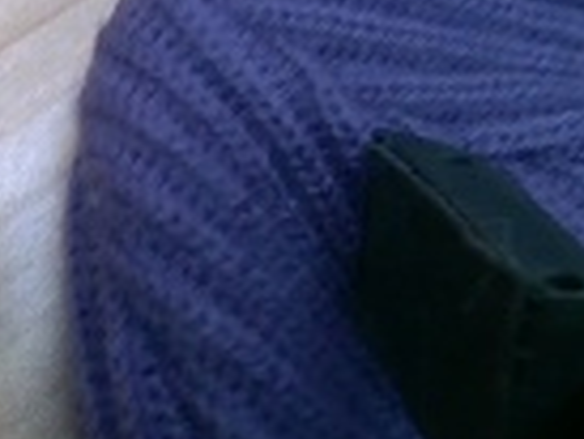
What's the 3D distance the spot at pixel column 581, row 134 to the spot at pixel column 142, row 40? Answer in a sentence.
The real-world distance between the spot at pixel column 581, row 134 and the spot at pixel column 142, row 40 is approximately 52 mm.
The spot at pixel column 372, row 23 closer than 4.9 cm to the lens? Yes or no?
no
